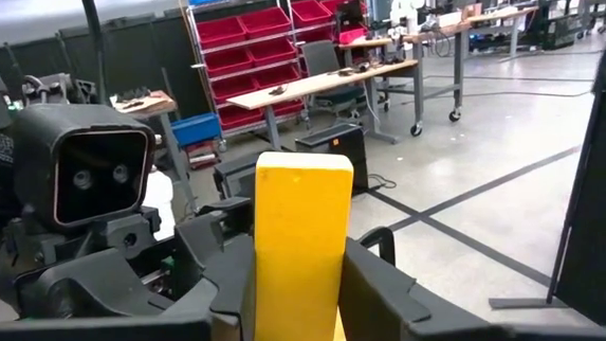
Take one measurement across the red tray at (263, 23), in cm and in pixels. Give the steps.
Real span ≈ 57.6 cm
Opposite edges: (244, 28), (288, 17)
Apparent span = √((288 − 244)² + (28 − 17)²) = 45 px
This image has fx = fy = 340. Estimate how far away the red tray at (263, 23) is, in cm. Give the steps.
Depth = focal length × real span ÷ apparent span = 340 × 57.6 ÷ 45 = 435.2 cm
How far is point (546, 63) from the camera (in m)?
5.049
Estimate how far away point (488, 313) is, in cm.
147.0
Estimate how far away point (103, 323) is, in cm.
3.5
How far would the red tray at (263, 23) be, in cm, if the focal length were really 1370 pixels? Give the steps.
Depth = focal length × real span ÷ apparent span = 1370 × 57.6 ÷ 45 = 1753.6 cm
